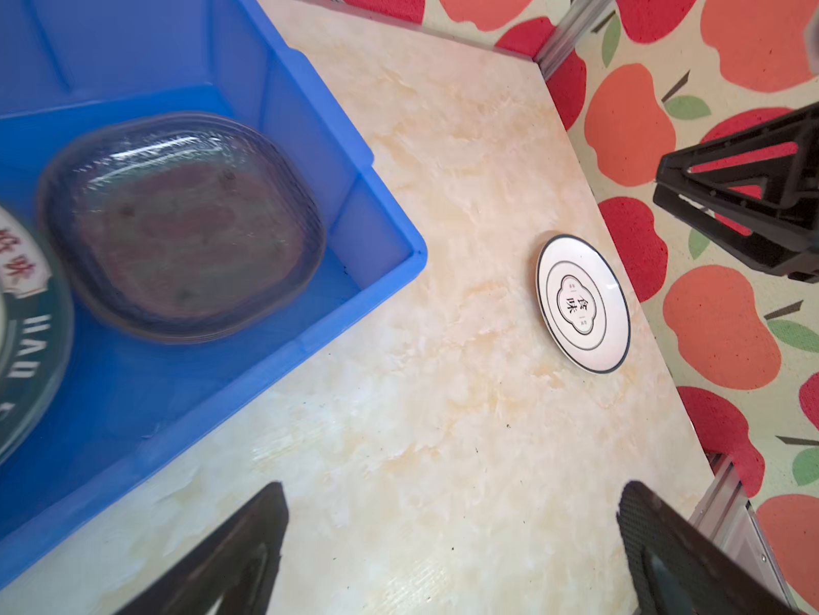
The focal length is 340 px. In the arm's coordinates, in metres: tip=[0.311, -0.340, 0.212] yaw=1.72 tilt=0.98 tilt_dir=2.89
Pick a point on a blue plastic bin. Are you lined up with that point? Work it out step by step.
Blue plastic bin: at (78, 65)
Where the gripper would land if it went straight down: (314, 474)
Gap right in the image ≈ -0.185 m
Gap up in the image ≈ 0.228 m
Image right, in the arm's axes = (cos(yaw), sin(yaw)) = (cos(1.72), sin(1.72)) = (-0.149, 0.989)
Image up, in the arm's axes = (-sin(yaw), cos(yaw)) = (-0.989, -0.149)
Move = gap right × image right + gap up × image up = -0.185 × (-0.149, 0.989) + 0.228 × (-0.989, -0.149) = (-0.198, -0.217) m
Target = tip + move = (0.311, -0.340) + (-0.198, -0.217) = (0.113, -0.557) m
Length of the move = √((-0.198)² + (-0.217)²) = 0.294 m
Lined up (within 0.02 m)? 0.294 ≥ 0.02, so no
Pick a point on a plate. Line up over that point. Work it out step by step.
Plate: at (580, 291)
Where the gripper would land if it went straight down: (314, 474)
Gap right in the image ≈ 0.317 m
Gap up in the image ≈ 0.207 m
Image right, in the arm's axes = (cos(yaw), sin(yaw)) = (cos(1.72), sin(1.72)) = (-0.149, 0.989)
Image up, in the arm's axes = (-sin(yaw), cos(yaw)) = (-0.989, -0.149)
Move = gap right × image right + gap up × image up = 0.317 × (-0.149, 0.989) + 0.207 × (-0.989, -0.149) = (-0.252, 0.283) m
Target = tip + move = (0.311, -0.340) + (-0.252, 0.283) = (0.059, -0.057) m
Length of the move = √((-0.252)² + 0.283²) = 0.379 m
Lined up already (within 0.02 m)? 0.379 ≥ 0.02, so no
